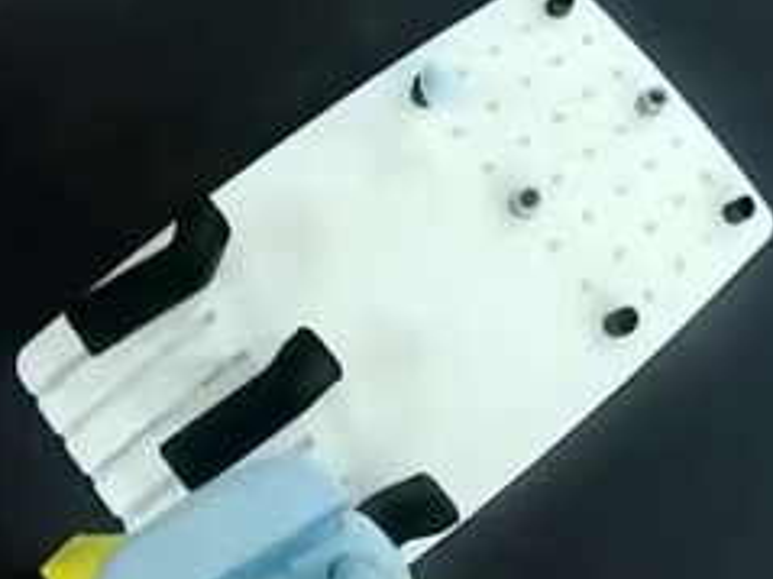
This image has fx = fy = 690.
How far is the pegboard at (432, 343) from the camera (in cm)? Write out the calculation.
Real span ≈ 15.8 cm
Edge pixels: (276, 149), (529, 464)
Span in the image = √((529 − 276)² + (464 − 149)²) = 404 px
Distance from the camera = focal length × real span ÷ span in the image = 690 × 15.8 ÷ 404 = 27.0 cm
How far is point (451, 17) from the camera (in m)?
0.28
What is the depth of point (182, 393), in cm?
25.2
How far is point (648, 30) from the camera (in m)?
0.28
